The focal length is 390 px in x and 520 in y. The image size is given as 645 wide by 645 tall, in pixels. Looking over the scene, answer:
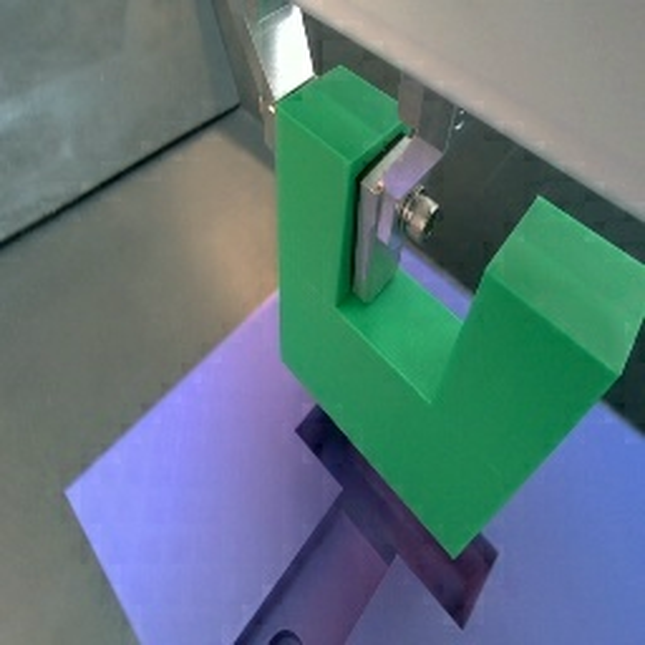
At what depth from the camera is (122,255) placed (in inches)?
13.57

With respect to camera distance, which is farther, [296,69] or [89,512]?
[89,512]

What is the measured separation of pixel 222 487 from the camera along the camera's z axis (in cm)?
19.6

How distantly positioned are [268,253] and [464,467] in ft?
0.83

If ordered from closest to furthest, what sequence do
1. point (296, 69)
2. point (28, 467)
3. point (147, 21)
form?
point (296, 69) → point (28, 467) → point (147, 21)

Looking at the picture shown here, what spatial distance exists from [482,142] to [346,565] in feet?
0.81

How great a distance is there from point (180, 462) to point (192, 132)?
327 millimetres

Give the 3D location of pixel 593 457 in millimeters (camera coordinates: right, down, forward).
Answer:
(150, 55, 210)

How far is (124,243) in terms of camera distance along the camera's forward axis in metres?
0.35

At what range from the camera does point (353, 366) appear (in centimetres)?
15.1

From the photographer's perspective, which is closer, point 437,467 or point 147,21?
point 437,467

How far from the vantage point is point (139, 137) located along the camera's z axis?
0.41 m

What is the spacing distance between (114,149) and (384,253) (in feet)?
1.18

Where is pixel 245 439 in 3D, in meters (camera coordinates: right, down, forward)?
(-0.037, 0.047, 0.209)

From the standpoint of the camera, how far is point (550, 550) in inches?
7.34

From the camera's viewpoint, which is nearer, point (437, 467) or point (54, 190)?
point (437, 467)

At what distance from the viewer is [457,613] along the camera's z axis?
18.8 cm

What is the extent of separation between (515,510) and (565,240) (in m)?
0.14

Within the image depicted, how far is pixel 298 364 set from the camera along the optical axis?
0.18m

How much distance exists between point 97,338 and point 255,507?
18.7 cm

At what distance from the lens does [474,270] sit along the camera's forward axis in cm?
34.5

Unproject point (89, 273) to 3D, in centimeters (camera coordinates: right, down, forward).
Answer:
(-19.3, -3.1, 33.4)

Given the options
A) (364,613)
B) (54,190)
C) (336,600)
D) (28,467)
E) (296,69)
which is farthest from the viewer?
(54,190)
